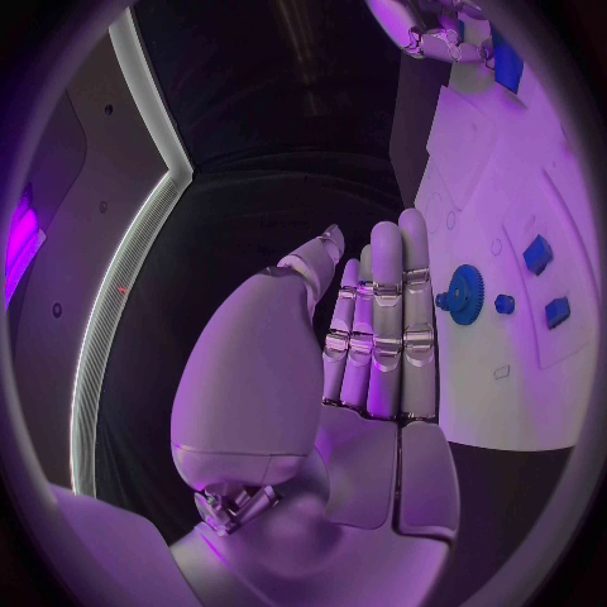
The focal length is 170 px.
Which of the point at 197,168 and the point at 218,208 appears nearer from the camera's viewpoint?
the point at 218,208

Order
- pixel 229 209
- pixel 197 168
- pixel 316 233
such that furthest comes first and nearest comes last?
pixel 197 168
pixel 229 209
pixel 316 233

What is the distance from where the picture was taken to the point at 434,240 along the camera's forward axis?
247 mm

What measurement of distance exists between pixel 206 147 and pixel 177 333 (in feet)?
4.29

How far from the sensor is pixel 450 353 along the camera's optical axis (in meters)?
0.19

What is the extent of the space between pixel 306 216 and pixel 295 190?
189mm

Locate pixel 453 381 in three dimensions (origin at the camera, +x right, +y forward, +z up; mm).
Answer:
(198, 170, -83)

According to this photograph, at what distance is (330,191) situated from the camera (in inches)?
31.27

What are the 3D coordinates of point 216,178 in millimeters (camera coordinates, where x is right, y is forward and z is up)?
(-705, 1115, 794)

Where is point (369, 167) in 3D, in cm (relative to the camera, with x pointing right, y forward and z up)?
(36.1, 81.2, 61.7)

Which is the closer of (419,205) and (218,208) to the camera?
(419,205)

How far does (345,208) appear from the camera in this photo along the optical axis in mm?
741

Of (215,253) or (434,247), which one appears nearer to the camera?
(434,247)

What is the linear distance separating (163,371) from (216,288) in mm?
473

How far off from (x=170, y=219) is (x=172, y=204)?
0.16 meters

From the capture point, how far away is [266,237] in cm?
78.7

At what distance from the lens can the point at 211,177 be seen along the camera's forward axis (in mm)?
1151

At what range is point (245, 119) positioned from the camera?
2.948ft

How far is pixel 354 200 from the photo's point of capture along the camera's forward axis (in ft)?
2.46

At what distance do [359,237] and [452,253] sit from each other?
20.28 inches

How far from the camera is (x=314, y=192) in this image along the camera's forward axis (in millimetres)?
812

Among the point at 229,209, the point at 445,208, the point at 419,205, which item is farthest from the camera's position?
the point at 229,209

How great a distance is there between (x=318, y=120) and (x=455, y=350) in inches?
45.41
